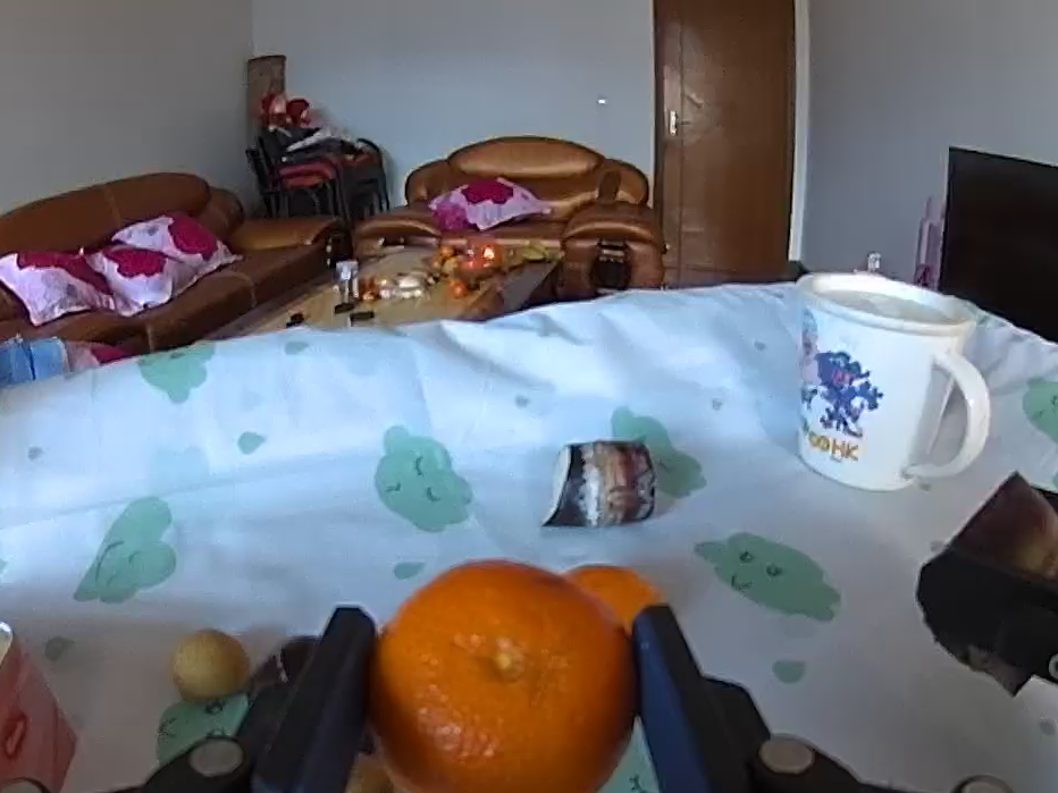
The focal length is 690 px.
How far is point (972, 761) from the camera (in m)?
0.168
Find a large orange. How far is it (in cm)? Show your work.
Pixel: (500, 674)
Edge pixels: (370, 694), (635, 694)
Size in pixels = 635 − 370 = 265 px
Physical size ≈ 4.1 cm
Depth = focal length × physical size ÷ size in pixels = 690 × 4.1 ÷ 265 = 10.7 cm
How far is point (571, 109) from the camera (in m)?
3.798
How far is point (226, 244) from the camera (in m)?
3.164
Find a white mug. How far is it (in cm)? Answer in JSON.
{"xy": [884, 362], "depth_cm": 29.0}
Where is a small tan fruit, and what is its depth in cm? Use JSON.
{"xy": [210, 664], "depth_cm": 20.8}
